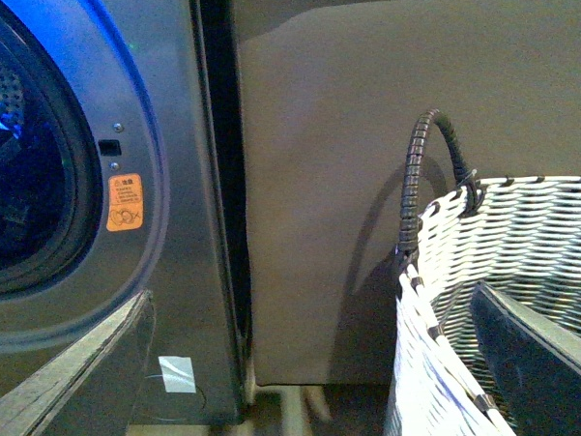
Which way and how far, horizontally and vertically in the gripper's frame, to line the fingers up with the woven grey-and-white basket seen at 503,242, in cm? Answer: right by 22.9, down by 15.7
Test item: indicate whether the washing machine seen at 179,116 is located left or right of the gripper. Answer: left
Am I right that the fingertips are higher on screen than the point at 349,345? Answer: yes
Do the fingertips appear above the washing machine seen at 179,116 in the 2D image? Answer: no
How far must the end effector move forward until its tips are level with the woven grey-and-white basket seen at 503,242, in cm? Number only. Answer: 24.8
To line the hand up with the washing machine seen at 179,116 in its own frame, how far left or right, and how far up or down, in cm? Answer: left by 8.7, down by 2.6
